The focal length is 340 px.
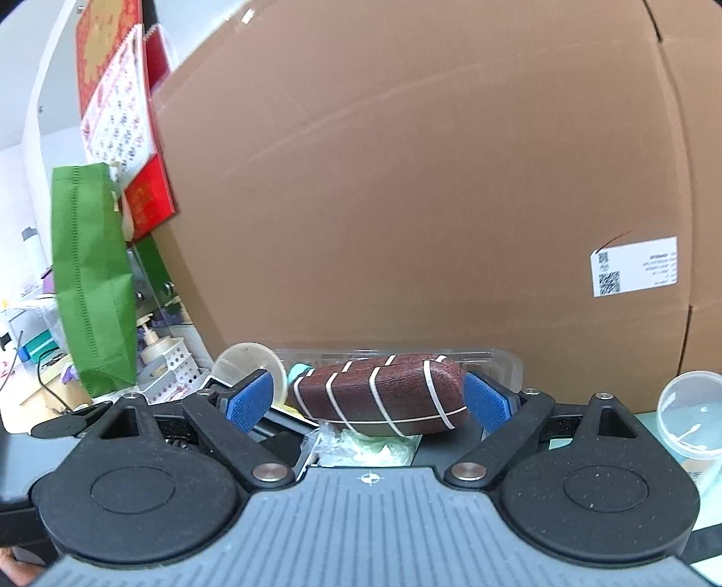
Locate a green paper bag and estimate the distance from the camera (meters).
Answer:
(92, 280), 0.375 meters

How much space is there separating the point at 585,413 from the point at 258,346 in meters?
0.314

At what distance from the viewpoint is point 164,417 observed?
7.4 centimetres

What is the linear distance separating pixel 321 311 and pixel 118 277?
34.6cm

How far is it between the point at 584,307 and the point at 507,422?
0.216m

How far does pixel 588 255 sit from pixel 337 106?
0.231 meters

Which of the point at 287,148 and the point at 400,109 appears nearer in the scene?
the point at 400,109

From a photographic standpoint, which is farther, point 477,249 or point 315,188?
point 315,188

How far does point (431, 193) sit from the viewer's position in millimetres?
250

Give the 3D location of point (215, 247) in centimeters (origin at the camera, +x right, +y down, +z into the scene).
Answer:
(-19.8, -5.9, 39.1)

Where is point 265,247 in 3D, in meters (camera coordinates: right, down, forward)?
(-0.116, -0.051, 0.352)

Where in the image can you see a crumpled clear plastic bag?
(361, 444)

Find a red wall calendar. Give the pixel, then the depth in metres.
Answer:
(122, 113), 0.362 metres

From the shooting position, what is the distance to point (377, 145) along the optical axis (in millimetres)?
249

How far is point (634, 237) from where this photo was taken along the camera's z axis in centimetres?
19.3

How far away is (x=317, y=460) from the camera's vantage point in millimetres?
237

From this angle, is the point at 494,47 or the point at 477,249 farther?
the point at 477,249

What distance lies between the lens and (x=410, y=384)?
20.2 cm

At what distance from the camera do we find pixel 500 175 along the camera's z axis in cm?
22.1

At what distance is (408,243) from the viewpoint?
0.915ft
